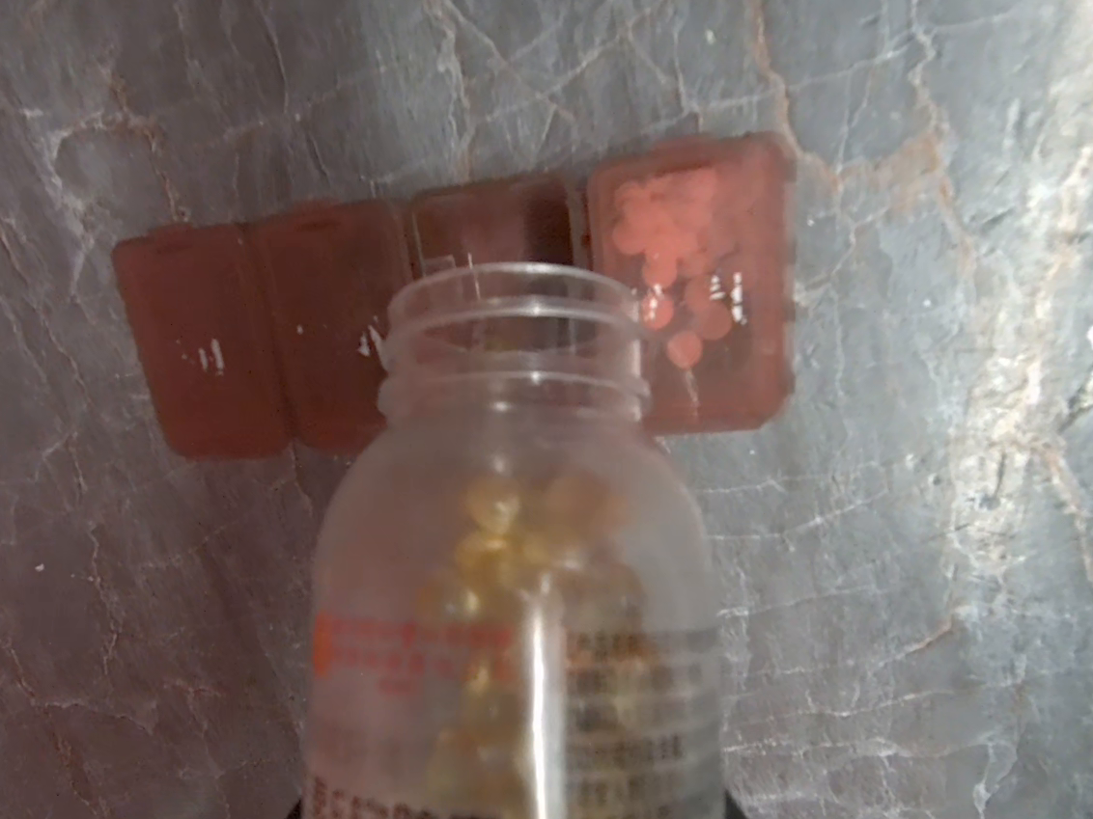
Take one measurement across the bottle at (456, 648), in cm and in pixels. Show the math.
Physical span: about 4.4 cm
Edge pixels: (313, 648), (715, 648)
Span in the image = 715 - 313 = 402 px
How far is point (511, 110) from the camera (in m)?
0.11
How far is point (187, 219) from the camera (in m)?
0.14
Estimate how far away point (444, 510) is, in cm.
6.7
